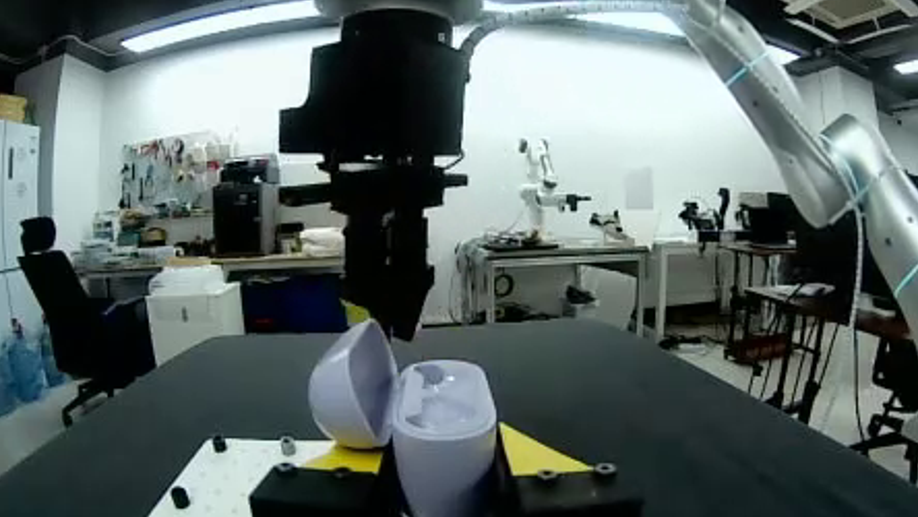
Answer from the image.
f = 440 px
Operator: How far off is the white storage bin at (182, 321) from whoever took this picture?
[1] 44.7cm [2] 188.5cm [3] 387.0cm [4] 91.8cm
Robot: 2
